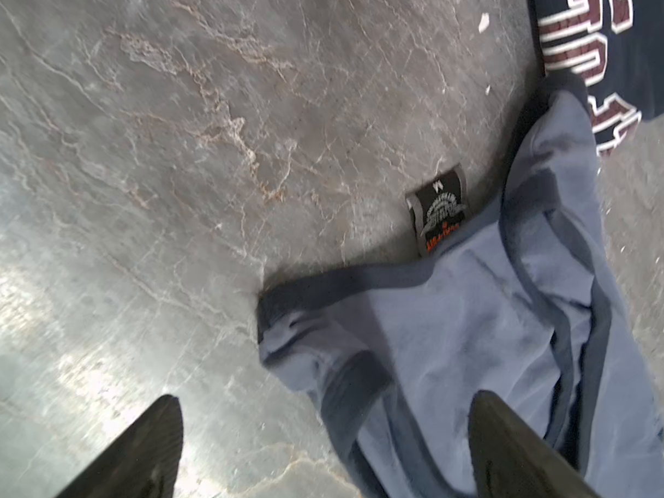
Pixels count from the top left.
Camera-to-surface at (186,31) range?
About 5.3 in
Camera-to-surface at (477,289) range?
About 9.1 in
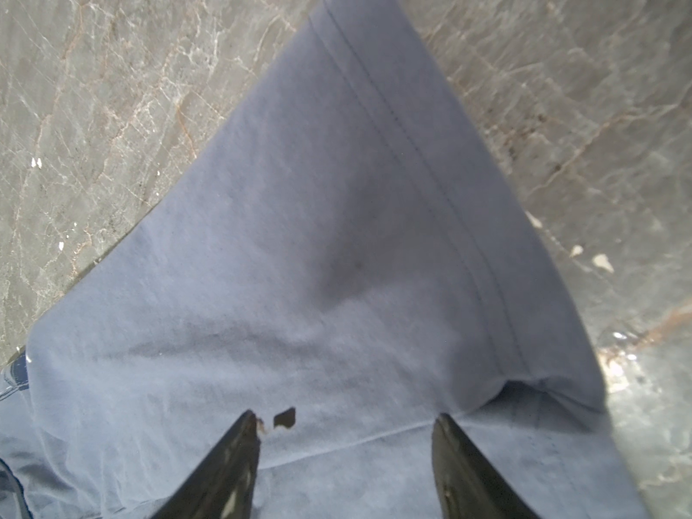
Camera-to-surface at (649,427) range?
About 3.6 in
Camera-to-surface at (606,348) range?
About 3.6 in
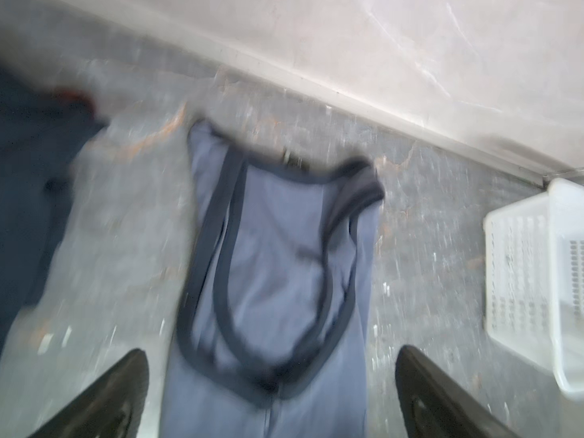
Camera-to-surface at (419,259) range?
About 16.1 in
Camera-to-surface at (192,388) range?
About 9.8 in
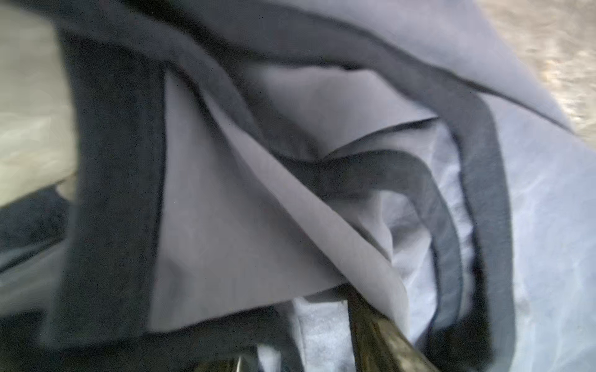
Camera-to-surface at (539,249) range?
About 4.7 in
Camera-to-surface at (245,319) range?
About 3.1 in
